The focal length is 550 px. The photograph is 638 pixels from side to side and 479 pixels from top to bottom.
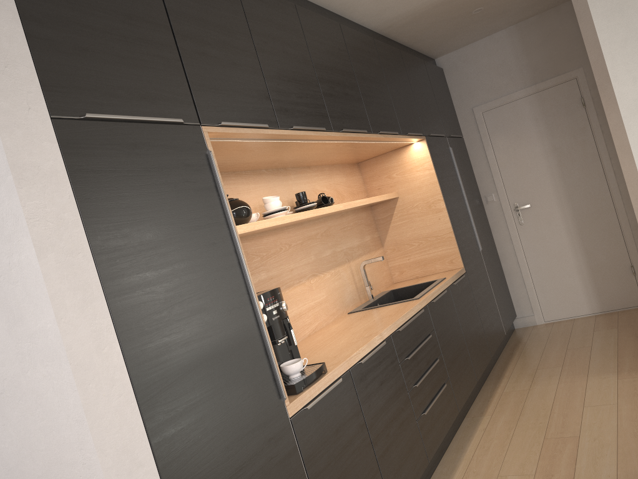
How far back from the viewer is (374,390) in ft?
8.37

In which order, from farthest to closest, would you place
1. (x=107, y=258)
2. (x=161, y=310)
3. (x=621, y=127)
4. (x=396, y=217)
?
(x=396, y=217)
(x=621, y=127)
(x=161, y=310)
(x=107, y=258)

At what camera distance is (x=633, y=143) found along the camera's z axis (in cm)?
329

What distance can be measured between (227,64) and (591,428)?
260 centimetres

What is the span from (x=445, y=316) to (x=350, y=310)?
2.07 feet

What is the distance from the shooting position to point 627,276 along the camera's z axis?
15.8 feet

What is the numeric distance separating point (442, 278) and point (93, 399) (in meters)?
2.98

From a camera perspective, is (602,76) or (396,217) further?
(396,217)

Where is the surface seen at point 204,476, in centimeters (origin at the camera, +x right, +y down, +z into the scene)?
(-33, 68, 158)

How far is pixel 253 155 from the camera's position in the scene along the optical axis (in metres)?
2.73

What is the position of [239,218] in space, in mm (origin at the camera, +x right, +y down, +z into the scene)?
(-379, -98, 2635)

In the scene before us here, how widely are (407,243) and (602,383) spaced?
1.68 m

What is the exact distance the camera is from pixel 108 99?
163 centimetres

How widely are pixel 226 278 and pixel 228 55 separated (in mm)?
945

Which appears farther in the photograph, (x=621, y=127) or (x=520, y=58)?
(x=520, y=58)

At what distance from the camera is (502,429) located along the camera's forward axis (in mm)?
3247

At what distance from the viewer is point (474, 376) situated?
12.5 ft

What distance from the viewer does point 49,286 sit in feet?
4.34

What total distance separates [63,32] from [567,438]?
293 cm

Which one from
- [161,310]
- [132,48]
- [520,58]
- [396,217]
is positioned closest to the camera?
[161,310]

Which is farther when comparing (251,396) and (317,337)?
(317,337)

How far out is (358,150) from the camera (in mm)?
3748

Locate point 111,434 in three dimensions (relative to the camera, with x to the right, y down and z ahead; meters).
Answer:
(-0.51, 0.48, 1.36)
